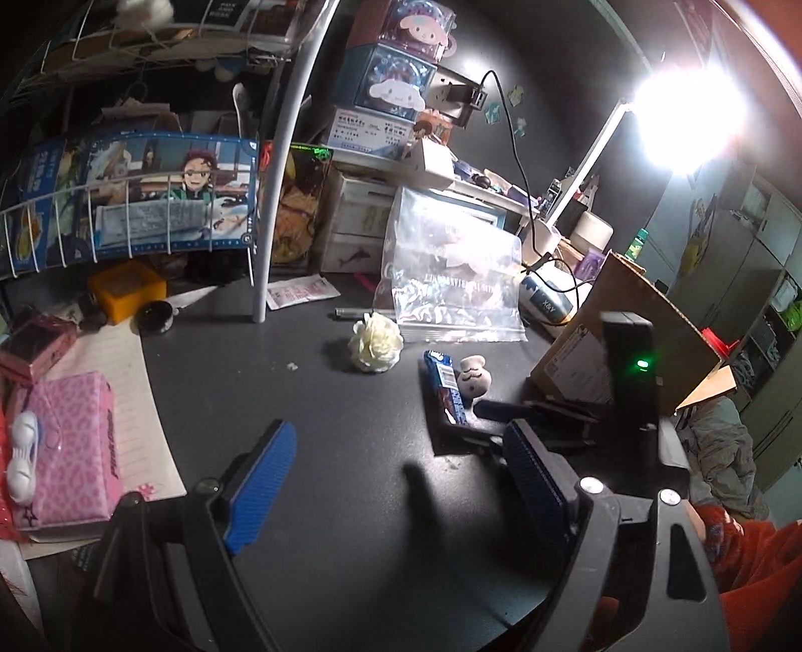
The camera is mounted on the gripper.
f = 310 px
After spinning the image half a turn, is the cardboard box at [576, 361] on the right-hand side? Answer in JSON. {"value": "no"}
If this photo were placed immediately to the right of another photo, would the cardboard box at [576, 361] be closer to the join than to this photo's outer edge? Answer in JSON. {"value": "no"}
